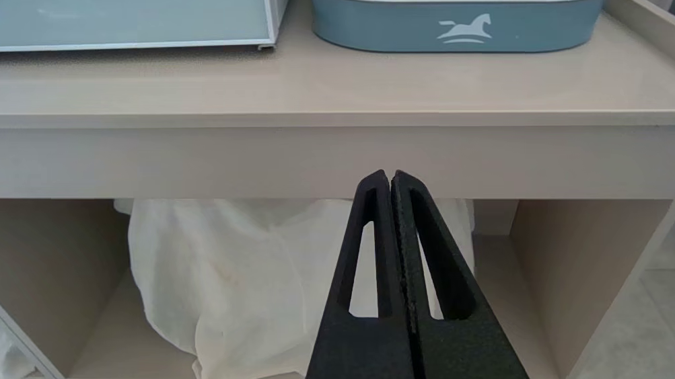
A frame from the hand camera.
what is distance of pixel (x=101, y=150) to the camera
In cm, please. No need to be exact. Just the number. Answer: 41
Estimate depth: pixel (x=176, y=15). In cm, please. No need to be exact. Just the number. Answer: 45
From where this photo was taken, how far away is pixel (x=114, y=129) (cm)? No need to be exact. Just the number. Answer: 39
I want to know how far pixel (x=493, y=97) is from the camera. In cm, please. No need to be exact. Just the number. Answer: 38
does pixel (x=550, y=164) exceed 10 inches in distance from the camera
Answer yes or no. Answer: yes
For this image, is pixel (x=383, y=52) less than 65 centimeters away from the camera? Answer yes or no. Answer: yes
